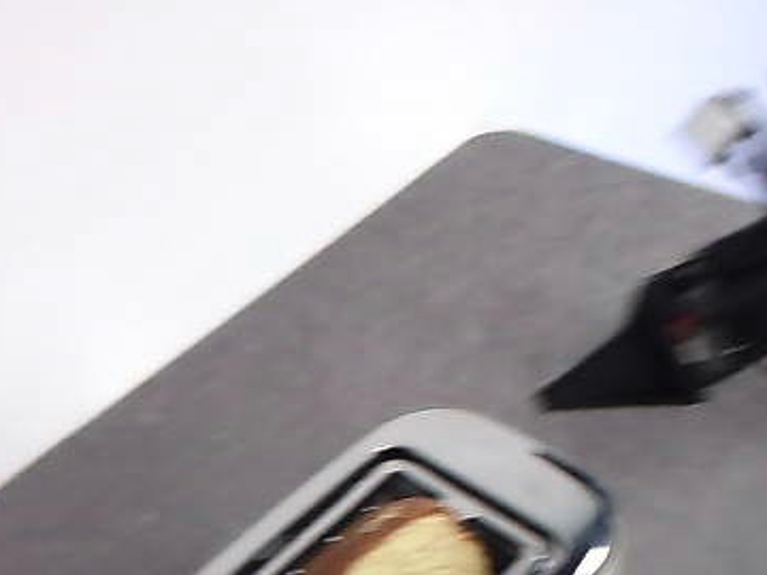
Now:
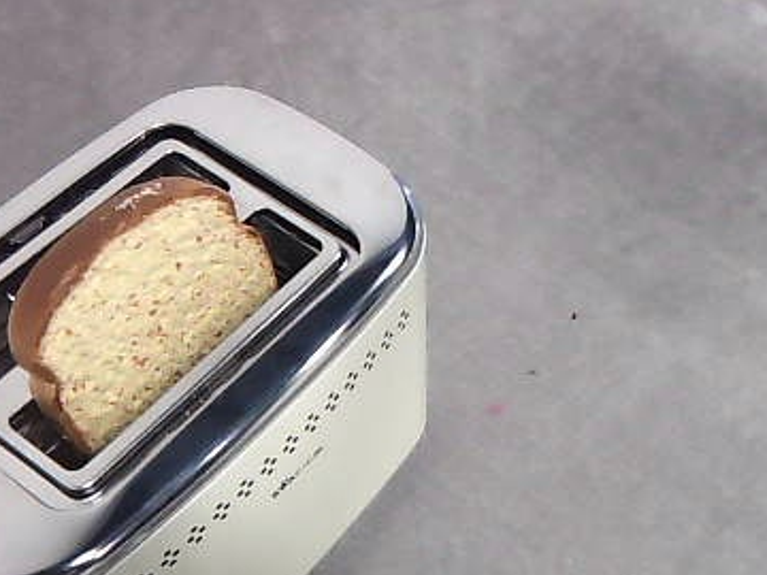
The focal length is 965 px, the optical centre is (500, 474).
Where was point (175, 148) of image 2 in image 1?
[399, 466]
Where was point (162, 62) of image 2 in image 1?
[376, 369]
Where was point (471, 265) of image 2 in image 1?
[657, 534]
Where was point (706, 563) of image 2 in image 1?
out of view
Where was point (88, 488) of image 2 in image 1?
out of view
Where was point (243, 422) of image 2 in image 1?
out of view
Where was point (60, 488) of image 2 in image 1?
out of view
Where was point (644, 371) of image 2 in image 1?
out of view
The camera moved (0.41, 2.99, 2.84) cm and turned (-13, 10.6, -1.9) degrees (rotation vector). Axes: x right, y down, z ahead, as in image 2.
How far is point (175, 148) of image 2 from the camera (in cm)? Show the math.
Match in image 1: (399, 466)
Lens distortion: small
With the camera's turn undone = (399, 466) rotated by (13, -10.6, 1.9) degrees = (210, 231)
Parallax in y = 231 - 148 = 83 px
Pixels from centre = 231 - 474 = -243 px
Depth = (focal length · move down - pixels from centre · move ahead) / parallax = (965 · 2.99 - (-243) · 2.84) / 83 = (2885.35 - (-690.12)) / 83 = 3575.47 / 83 = 43.1 cm
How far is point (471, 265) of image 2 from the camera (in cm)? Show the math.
Match in image 1: (657, 534)
Lens distortion: small
With the camera's turn undone = (657, 534) rotated by (13, -10.6, 1.9) degrees = (479, 316)
Parallax in y = 316 - 265 = 51 px
Pixels from centre = 316 - 474 = -158 px
Depth = (focal length · move down - pixels from centre · move ahead) / parallax = (965 · 2.99 - (-158) · 2.84) / 51 = (2885.35 - (-448.72)) / 51 = 3334.07 / 51 = 65.4 cm
